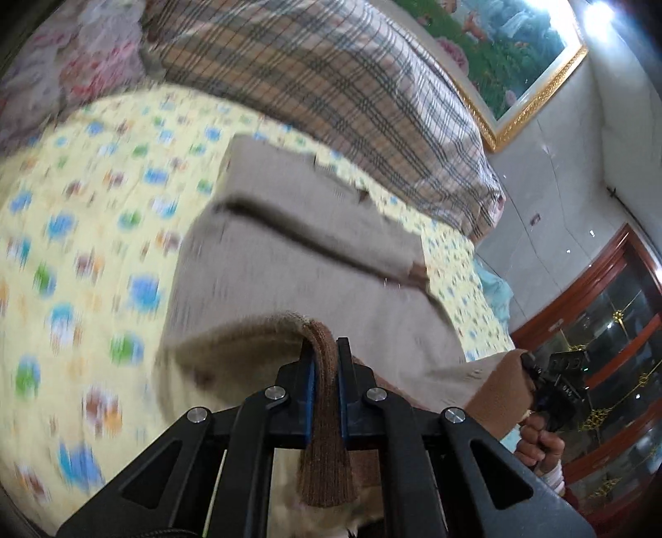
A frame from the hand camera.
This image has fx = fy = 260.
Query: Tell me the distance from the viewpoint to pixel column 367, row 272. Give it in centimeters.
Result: 40.3 centimeters.
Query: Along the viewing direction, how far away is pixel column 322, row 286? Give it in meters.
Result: 0.306 meters.
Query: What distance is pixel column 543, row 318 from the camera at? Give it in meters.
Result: 1.566 meters.
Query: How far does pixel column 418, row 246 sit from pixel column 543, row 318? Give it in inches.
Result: 77.3 inches.
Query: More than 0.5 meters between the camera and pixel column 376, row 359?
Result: No.
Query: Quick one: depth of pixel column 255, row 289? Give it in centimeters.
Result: 24.1 centimeters.
